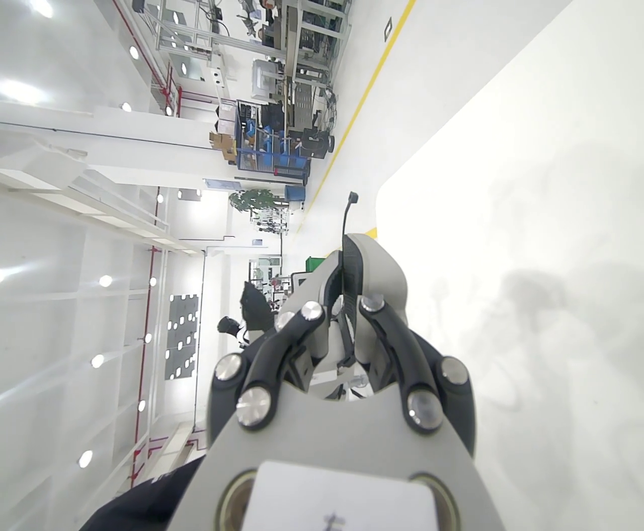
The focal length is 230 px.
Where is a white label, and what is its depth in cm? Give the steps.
Pixel: (345, 498)
Edges: (250, 496), (433, 496)
Apparent size = 433 - 250 = 183 px
True size ≈ 3.7 cm
Distance from the camera = focal length × true size / apparent size = 230 × 3.7 / 183 = 4.7 cm
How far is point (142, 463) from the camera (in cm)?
540.4
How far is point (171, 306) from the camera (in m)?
6.185
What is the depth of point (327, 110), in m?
3.520
